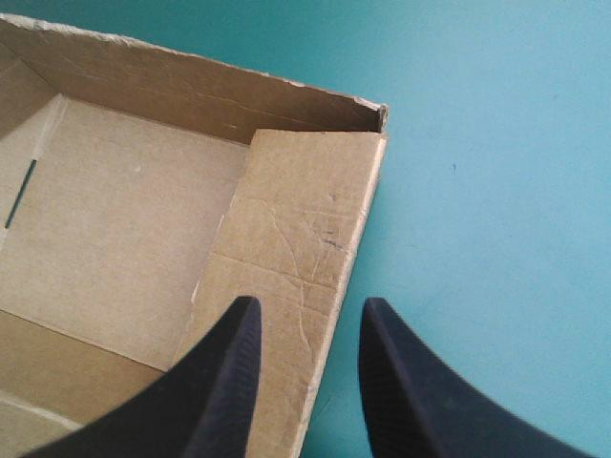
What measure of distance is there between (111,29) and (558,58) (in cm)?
35.8

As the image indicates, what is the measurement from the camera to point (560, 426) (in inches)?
11.68

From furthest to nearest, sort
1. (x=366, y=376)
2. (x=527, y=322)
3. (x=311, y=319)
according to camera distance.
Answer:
(x=527, y=322) > (x=311, y=319) > (x=366, y=376)

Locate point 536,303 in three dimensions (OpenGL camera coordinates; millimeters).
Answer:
(152, -64, -313)

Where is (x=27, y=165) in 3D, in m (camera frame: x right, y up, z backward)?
(-0.222, 0.033, -0.381)

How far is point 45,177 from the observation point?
0.380m

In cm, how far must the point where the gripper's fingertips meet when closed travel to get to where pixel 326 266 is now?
11.0

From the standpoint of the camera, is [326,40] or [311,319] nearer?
[311,319]

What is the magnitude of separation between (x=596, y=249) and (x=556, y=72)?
129mm

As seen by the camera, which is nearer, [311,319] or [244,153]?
[311,319]

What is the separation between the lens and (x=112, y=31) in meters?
0.408

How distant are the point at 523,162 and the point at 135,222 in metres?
0.287

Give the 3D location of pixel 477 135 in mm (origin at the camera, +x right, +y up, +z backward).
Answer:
(125, 52, -342)

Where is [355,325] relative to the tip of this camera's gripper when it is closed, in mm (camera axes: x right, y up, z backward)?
(34, -51, -206)

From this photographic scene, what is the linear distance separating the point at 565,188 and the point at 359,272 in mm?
152

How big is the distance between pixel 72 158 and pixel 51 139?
0.027 m

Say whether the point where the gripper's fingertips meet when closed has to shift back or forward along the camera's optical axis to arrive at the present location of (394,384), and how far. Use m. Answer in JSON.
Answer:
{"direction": "back", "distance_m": 0.038}

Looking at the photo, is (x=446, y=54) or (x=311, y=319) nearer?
(x=311, y=319)

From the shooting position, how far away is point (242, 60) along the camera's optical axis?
38.3 cm

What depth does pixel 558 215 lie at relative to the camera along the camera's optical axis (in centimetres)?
32.2

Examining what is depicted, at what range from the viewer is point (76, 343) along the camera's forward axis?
1.117 ft

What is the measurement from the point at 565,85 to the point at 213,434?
35.7 centimetres

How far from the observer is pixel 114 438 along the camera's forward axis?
0.202 feet

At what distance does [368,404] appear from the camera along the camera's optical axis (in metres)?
0.107

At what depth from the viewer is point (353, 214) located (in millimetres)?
232

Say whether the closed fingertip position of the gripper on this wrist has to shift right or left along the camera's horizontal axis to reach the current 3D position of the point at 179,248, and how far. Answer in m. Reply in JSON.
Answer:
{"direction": "left", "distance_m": 0.094}

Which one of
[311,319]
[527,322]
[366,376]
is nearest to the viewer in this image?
[366,376]
